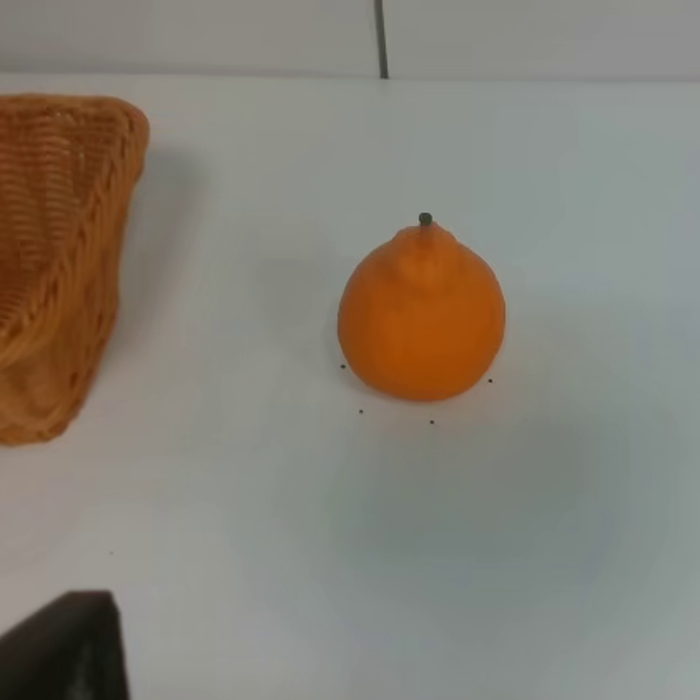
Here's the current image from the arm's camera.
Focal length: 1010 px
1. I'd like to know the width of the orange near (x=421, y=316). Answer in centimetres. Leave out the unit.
8.1
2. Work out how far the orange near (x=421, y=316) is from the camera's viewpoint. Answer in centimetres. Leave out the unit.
45.5
